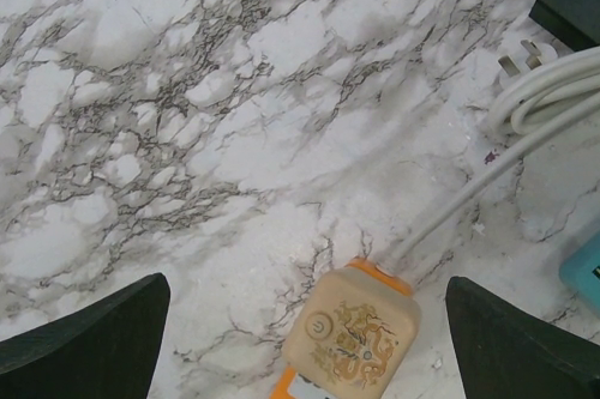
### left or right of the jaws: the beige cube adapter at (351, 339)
right

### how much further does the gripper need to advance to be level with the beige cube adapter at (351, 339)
2.6 centimetres

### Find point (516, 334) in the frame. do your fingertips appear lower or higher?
higher

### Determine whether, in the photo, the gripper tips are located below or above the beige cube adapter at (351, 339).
above

